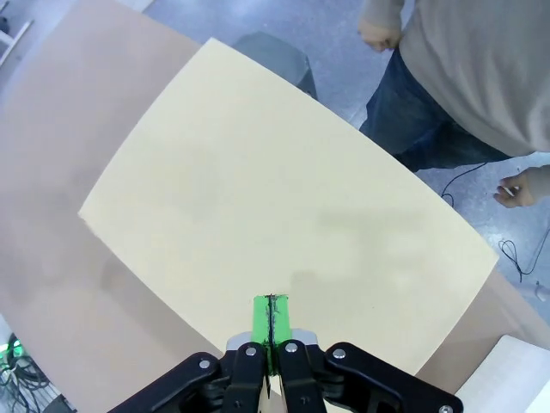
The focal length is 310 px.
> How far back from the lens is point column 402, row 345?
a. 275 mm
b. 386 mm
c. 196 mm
c. 196 mm
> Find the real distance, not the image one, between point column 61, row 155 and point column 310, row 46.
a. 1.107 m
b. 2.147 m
a. 1.107 m
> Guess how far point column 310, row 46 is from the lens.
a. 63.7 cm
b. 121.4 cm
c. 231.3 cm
b. 121.4 cm
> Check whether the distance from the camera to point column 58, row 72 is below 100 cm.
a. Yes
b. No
a. Yes
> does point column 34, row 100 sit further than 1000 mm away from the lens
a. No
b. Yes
a. No
